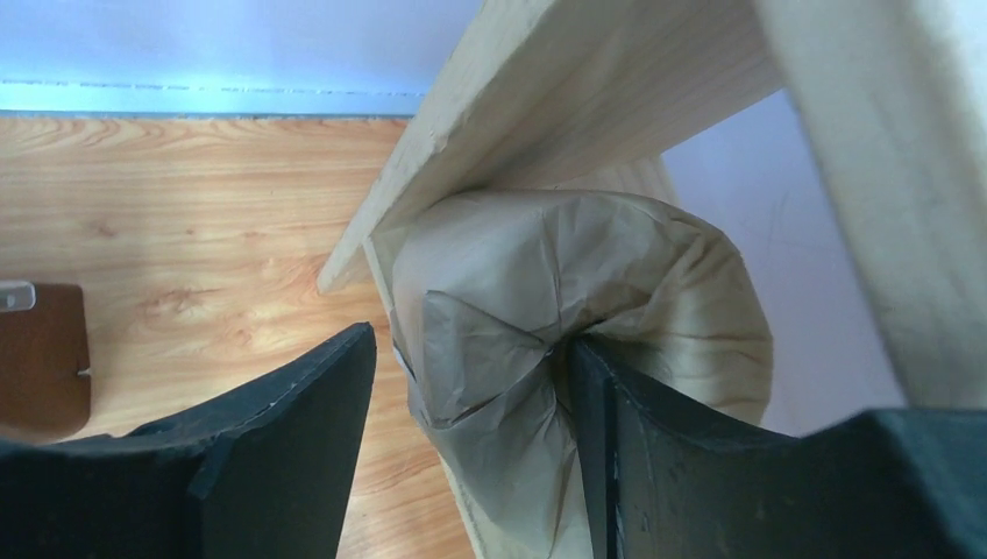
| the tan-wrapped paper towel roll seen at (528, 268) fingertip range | 1.5 in. |
